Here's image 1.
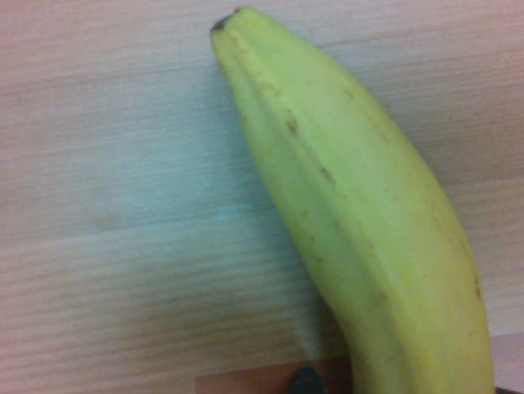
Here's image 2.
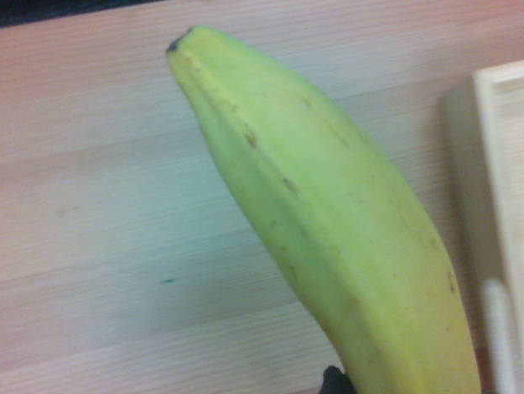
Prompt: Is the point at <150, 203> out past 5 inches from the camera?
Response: yes

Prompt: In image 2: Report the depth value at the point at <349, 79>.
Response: 10.5 inches

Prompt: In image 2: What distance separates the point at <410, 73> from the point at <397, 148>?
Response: 1.6 inches

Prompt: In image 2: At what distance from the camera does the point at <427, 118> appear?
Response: 10.5 inches

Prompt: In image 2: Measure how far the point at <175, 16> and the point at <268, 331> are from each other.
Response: 6.6 inches

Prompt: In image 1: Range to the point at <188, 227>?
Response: 4.9 inches

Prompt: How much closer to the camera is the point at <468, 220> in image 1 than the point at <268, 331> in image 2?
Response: 5.1 inches

